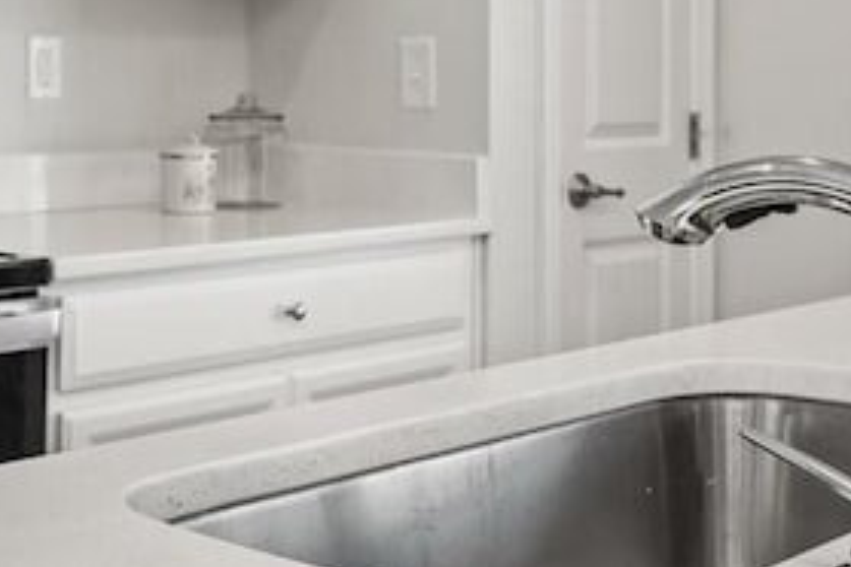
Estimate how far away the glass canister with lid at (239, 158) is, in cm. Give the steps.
Edge pixels: (244, 92), (244, 209)
Physical size: about 22.1 cm
Apparent size = 209 - 92 = 117 px
Focal length: about 1740 px
Distance from the camera = focal length * physical size / apparent size = 1740 * 22.1 / 117 = 328.7 cm
